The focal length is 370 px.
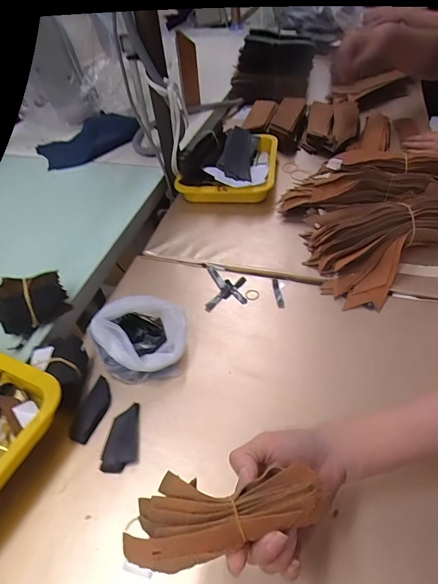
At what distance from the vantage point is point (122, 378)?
0.480m

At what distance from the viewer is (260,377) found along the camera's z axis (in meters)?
0.476

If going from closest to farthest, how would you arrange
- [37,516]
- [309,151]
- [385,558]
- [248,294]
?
[385,558] → [37,516] → [248,294] → [309,151]

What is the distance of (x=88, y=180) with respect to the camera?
86.2 centimetres

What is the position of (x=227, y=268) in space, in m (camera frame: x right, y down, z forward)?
(0.015, -0.039, 0.620)

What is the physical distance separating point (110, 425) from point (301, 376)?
0.804 feet

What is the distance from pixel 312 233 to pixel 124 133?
560 mm

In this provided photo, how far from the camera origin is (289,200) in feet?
2.279

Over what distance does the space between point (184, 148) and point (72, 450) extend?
0.569m

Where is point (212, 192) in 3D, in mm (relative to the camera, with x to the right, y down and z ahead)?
(-13, -193, 716)

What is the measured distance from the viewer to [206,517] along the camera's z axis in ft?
0.833

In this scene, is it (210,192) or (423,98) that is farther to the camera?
(423,98)

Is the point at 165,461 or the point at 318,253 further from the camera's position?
the point at 318,253

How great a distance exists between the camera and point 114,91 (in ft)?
3.315

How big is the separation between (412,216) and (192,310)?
14.81 inches

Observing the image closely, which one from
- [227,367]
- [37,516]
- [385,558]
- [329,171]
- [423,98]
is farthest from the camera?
[423,98]

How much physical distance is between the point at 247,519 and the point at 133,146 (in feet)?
2.729

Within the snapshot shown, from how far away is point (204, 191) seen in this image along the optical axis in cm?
72.1

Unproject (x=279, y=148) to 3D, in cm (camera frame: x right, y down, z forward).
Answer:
(14.7, -34.9, 89.6)

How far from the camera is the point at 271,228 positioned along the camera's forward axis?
0.686 m

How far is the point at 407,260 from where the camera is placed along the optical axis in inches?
23.28

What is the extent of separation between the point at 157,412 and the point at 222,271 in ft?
0.848

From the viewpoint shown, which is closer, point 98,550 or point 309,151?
point 98,550
